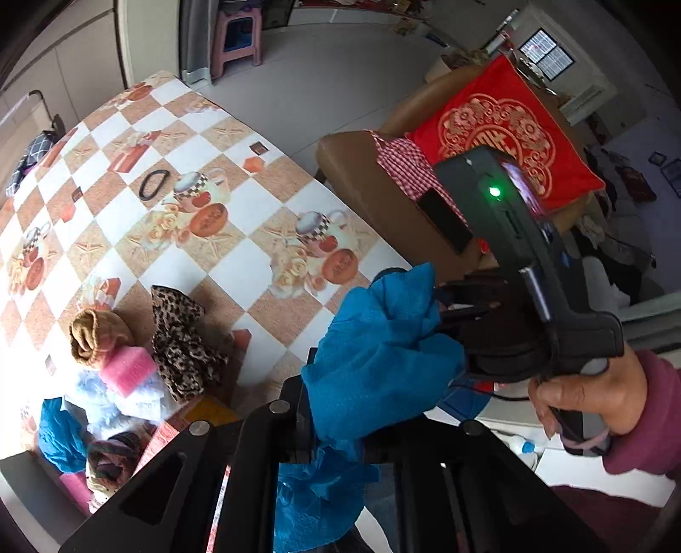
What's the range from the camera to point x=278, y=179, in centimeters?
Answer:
33 cm.
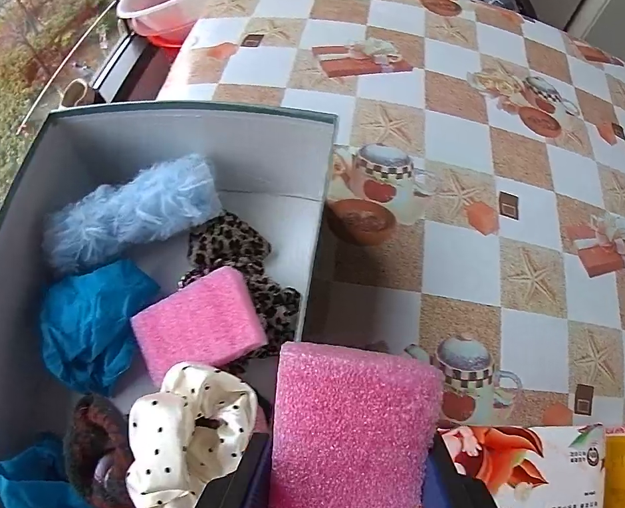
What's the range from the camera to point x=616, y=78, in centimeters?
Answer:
43 cm.
